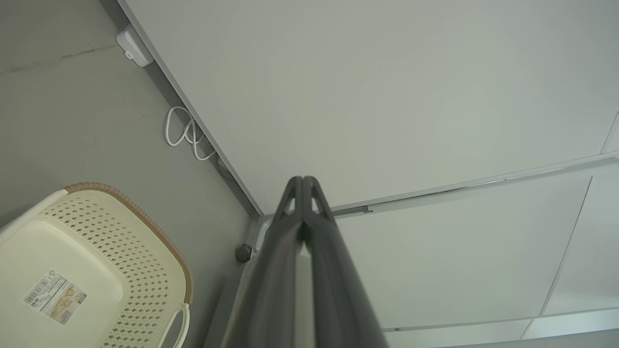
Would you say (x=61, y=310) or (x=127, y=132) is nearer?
(x=61, y=310)

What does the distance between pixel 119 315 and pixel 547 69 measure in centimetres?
111.8

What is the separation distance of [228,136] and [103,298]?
0.49 meters

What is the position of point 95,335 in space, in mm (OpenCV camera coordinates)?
(-376, 296, 386)

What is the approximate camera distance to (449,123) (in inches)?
26.54

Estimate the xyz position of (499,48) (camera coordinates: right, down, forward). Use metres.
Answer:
(0.459, -0.288, 0.554)

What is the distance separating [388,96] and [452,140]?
253 mm

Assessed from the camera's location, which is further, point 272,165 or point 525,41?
point 272,165

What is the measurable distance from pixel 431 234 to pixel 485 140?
0.43 meters

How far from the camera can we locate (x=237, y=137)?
73.9 cm

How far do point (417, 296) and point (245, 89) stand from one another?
4.268ft

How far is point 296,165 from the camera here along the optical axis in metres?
0.79

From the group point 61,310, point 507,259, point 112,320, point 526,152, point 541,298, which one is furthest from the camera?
point 541,298

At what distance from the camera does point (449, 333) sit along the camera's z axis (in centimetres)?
137.0

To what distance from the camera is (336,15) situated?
1.751ft

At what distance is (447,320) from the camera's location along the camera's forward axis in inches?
55.38

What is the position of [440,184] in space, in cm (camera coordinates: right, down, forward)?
(44.4, 6.1, 80.1)

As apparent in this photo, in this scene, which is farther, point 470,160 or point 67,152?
point 470,160

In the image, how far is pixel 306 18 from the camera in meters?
0.54

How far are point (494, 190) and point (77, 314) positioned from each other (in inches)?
44.16

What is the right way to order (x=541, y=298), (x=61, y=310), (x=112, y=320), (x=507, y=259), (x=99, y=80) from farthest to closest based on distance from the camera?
(x=541, y=298)
(x=507, y=259)
(x=99, y=80)
(x=112, y=320)
(x=61, y=310)

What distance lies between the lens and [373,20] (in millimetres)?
537

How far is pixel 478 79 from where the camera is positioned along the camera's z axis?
0.60m
